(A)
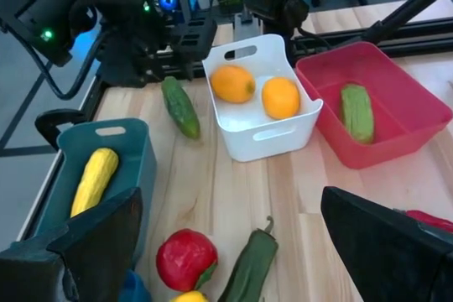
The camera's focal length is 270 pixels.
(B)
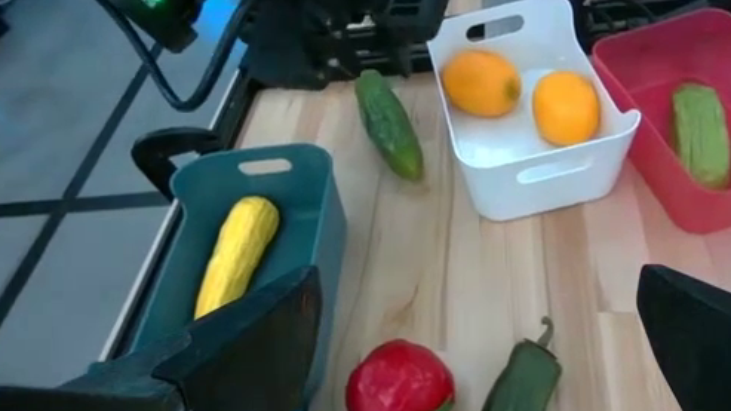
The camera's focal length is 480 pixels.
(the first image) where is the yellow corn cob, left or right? left
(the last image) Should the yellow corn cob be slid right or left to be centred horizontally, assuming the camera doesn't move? right
